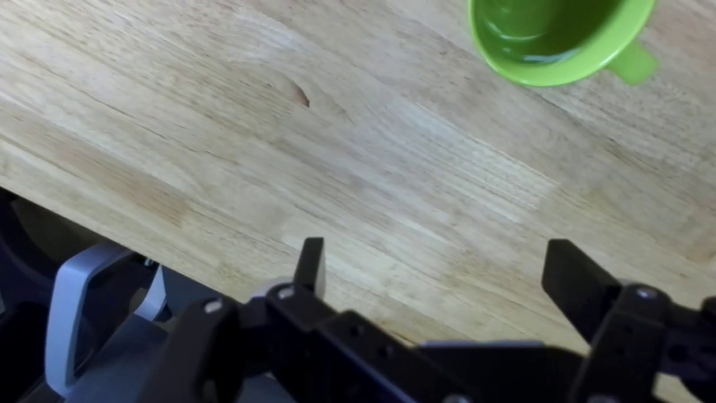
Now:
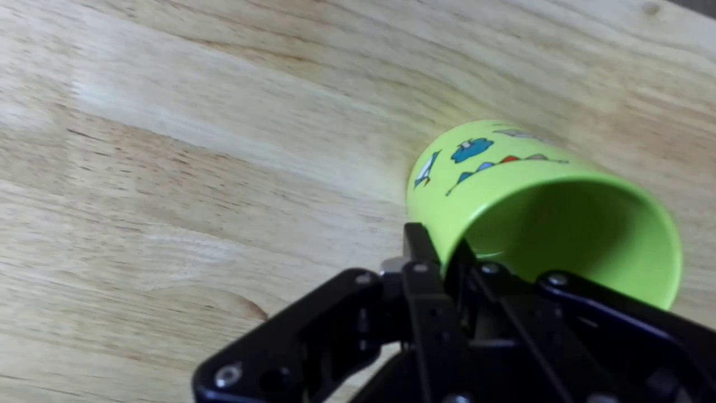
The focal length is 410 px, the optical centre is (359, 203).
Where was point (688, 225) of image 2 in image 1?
[650, 94]
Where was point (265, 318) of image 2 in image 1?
[307, 104]
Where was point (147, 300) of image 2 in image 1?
[227, 70]
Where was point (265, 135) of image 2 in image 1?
out of view
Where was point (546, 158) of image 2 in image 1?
out of view
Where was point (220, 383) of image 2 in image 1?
on the gripper
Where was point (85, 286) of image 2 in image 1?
[185, 48]
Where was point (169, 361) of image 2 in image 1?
[232, 125]
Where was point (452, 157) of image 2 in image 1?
out of view
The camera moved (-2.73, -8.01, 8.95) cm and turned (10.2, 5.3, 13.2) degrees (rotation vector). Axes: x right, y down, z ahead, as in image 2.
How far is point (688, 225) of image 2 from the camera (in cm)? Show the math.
In image 1: (650, 94)
Lens distortion: small
Without the rotation = (650, 94) rotated by (-10.2, -5.3, -13.2) degrees = (565, 120)
Disparity in x = 565 - 688 = -123 px
Pixels from centre = 565 - 359 = 206 px
Depth = (focal length * move right - pixels from centre * move ahead) / disparity = (410 * (-2.73) - 206 * 8.95) / (-123) = (-1119.3 - 1843.7) / (-123) = -2963 / (-123) = 24.1 cm
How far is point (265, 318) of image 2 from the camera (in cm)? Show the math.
In image 1: (307, 104)
Lens distortion: small
Without the rotation = (307, 104) rotated by (-10.2, -5.3, -13.2) degrees = (257, 196)
Disparity in y = 196 - 318 = -122 px
Pixels from centre = 196 - 203 = -7 px
Depth = (focal length * move down - pixels from centre * move ahead) / disparity = (410 * (-8.01) - (-7) * 8.95) / (-122) = (-3284.1 - (-62.65)) / (-122) = -3221.45 / (-122) = 26.4 cm
